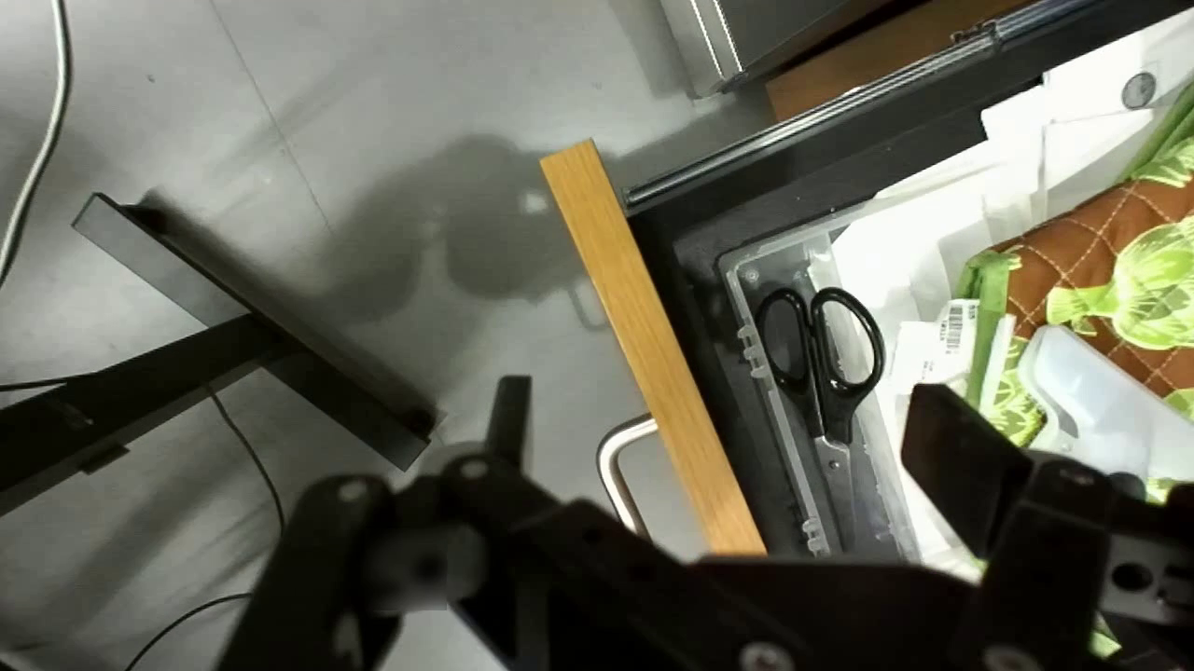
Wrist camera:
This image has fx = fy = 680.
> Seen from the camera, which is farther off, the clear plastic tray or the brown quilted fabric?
I'd go with the clear plastic tray.
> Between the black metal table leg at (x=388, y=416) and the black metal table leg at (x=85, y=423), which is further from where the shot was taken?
It's the black metal table leg at (x=388, y=416).
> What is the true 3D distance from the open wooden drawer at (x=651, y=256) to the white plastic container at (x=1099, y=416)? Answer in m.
Straight line: 0.182m.
